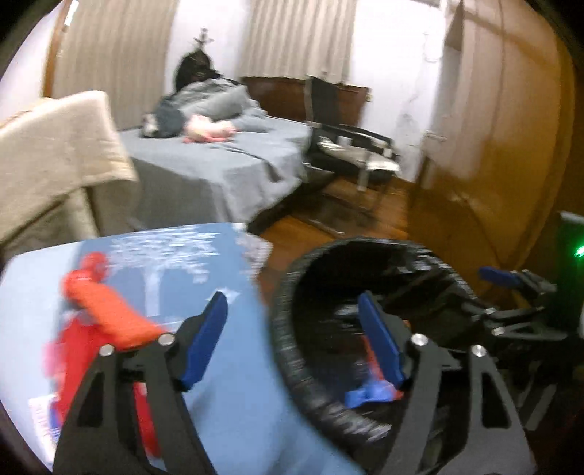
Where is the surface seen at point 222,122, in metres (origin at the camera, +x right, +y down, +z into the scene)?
(-0.391, -0.648, 1.079)

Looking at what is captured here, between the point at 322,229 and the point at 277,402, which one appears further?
the point at 322,229

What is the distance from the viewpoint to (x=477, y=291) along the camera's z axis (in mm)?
357

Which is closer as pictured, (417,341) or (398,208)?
(417,341)

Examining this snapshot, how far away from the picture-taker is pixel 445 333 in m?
0.296

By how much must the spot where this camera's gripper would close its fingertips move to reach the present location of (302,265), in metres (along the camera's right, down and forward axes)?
(0.012, 0.001, 0.178)

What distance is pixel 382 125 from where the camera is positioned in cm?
213.0

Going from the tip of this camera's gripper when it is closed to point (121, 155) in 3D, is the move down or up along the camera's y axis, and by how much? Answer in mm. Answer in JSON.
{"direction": "up", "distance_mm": 262}

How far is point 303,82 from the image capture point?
2.192m

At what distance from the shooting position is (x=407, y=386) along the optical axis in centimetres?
6.0

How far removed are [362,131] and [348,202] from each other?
0.595 metres

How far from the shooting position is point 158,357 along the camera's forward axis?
0.207 ft

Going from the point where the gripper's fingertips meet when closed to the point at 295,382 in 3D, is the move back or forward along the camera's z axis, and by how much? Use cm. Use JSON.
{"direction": "forward", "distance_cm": 4.2}

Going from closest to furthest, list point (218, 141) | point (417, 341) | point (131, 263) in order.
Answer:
point (417, 341)
point (131, 263)
point (218, 141)

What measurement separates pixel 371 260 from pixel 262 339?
0.244 metres

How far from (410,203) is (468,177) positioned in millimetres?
1392

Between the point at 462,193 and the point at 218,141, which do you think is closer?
the point at 462,193

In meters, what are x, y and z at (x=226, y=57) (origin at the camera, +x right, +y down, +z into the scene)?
(-0.984, -2.691, 2.383)

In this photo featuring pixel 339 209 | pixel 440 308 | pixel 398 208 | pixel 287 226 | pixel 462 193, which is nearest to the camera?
pixel 440 308

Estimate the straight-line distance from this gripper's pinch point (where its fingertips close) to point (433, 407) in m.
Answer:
0.098

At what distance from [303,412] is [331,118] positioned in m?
1.534

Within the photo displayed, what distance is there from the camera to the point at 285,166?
3.854 ft

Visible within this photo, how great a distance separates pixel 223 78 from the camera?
1.361 m

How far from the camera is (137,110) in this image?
1803 millimetres

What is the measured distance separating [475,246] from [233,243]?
568 millimetres

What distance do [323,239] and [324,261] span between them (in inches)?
38.55

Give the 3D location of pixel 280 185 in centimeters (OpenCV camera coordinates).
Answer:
(-6.9, -29.6, 119.7)
